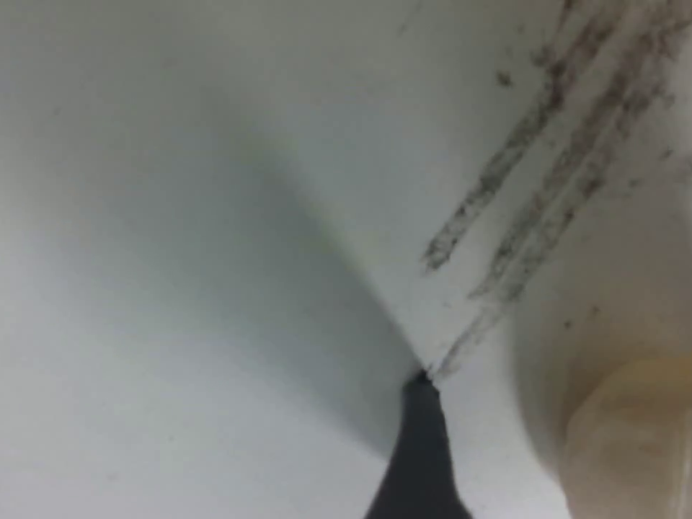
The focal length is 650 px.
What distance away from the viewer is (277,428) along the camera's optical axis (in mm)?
118

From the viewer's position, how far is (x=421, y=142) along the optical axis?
4.27 inches

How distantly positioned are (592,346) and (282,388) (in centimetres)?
5.6

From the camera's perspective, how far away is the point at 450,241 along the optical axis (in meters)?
0.113

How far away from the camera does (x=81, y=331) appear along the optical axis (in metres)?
0.110

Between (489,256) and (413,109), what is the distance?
28mm

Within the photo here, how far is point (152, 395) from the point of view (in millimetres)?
114

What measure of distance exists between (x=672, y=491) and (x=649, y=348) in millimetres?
28

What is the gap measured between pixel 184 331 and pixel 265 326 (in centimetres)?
1.4

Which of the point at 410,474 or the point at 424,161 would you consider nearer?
the point at 410,474

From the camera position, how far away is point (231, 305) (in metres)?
0.112

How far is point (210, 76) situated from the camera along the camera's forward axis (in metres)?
0.103

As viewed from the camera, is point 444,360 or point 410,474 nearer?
point 410,474

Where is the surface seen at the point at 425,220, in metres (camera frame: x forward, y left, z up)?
(0.112, -0.013, 0.007)

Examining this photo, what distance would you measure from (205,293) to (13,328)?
3.3 centimetres

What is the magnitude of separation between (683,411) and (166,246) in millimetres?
85

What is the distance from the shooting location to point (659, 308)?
4.70 inches

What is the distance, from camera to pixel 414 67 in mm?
106

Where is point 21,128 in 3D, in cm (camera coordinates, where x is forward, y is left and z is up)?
(10.2, 5.1, 2.1)

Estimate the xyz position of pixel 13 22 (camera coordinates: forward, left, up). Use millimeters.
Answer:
(98, 50, 36)

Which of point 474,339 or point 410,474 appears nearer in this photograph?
point 410,474
